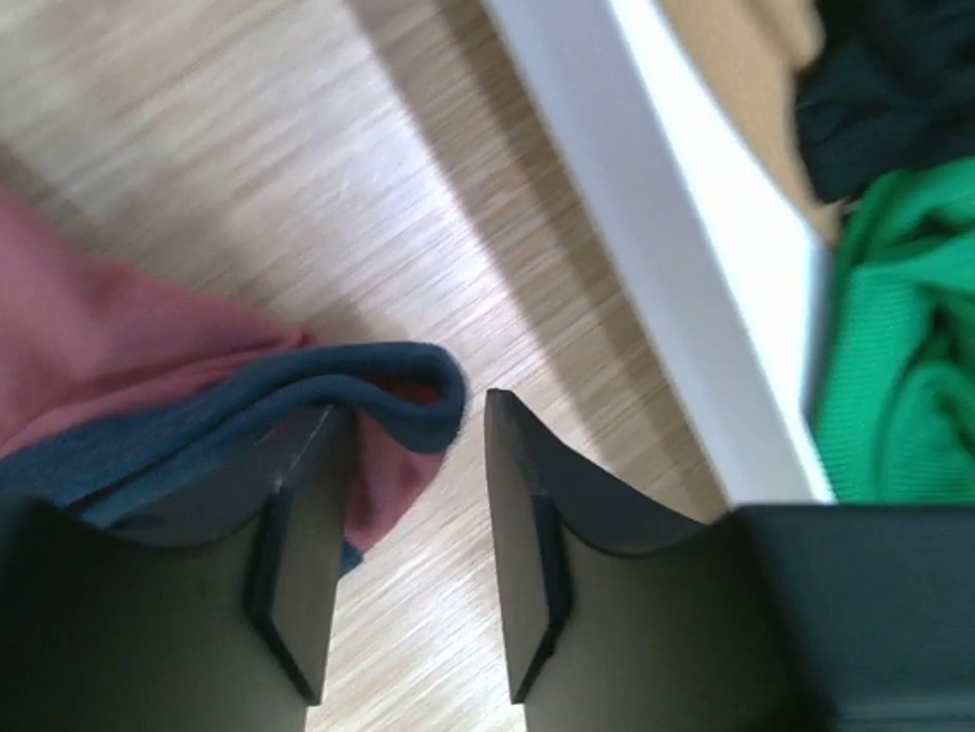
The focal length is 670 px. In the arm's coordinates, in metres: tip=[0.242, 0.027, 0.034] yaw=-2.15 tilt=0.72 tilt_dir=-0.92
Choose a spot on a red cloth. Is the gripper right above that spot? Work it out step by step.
Red cloth: pixel (16, 337)
Spot straight below the gripper: (411, 403)
Offset right in the image ~ -0.081 m
Offset up in the image ~ 0.018 m
Image right, in the arm's axes = (cos(yaw), sin(yaw)) = (cos(-2.15), sin(-2.15)) = (-0.547, -0.837)
Image up, in the arm's axes = (-sin(yaw), cos(yaw)) = (0.837, -0.547)
Move = offset right * image right + offset up * image up = -0.081 * (-0.547, -0.837) + 0.018 * (0.837, -0.547) = (0.059, 0.058) m
New position = tip + move = (0.242, 0.027) + (0.059, 0.058) = (0.301, 0.085) m
Length of the move = sqrt(0.059**2 + 0.058**2) = 0.083 m
Lined up (within 0.02 m)? 0.083 >= 0.02, so no
